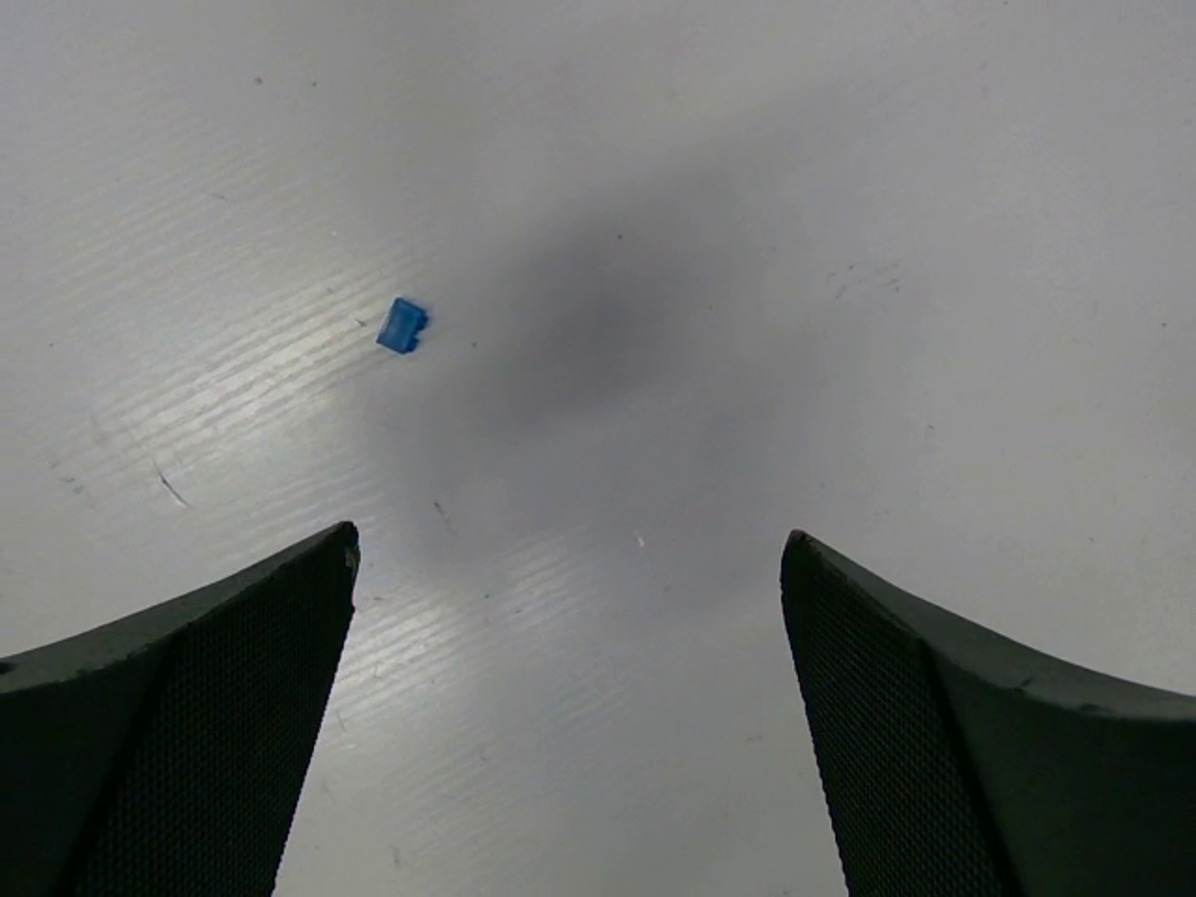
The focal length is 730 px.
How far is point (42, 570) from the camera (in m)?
0.230
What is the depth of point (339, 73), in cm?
22.1
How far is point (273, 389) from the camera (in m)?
0.234
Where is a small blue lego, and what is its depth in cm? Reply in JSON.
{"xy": [402, 326], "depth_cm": 23.3}
